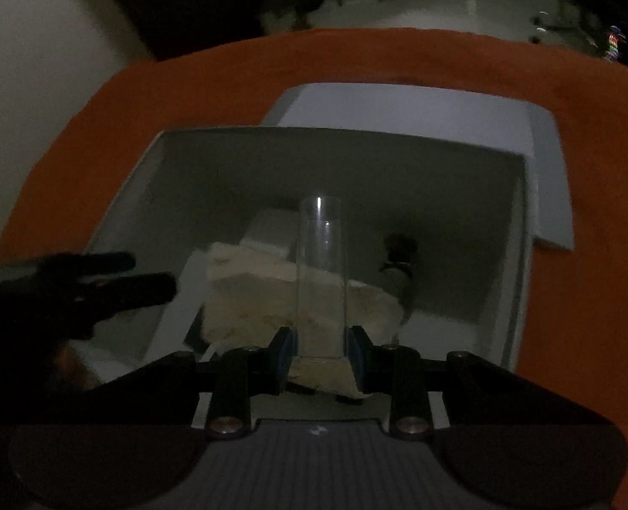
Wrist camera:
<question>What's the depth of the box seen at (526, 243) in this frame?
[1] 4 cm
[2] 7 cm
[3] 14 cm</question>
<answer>3</answer>
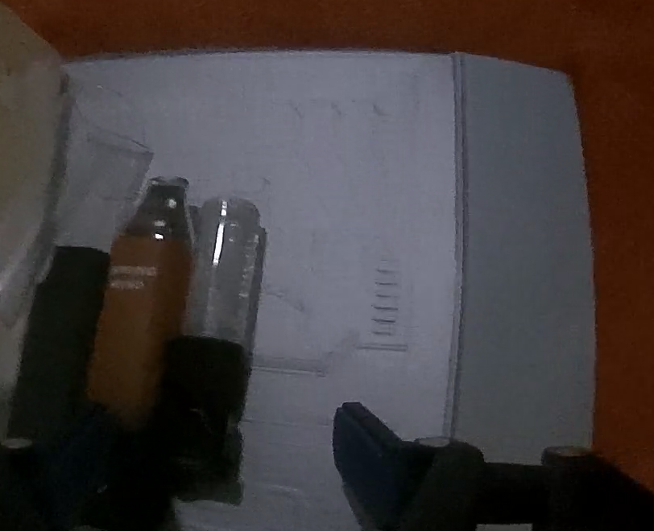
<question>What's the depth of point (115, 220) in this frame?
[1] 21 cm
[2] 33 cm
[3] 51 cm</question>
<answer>1</answer>
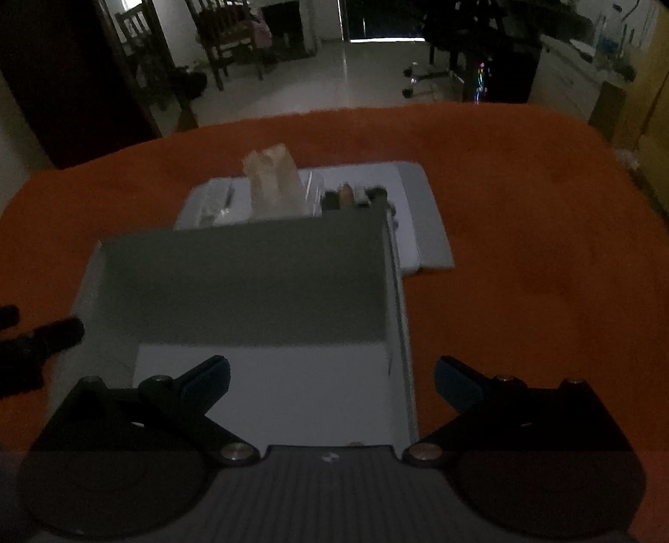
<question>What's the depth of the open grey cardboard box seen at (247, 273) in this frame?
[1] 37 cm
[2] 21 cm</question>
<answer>1</answer>
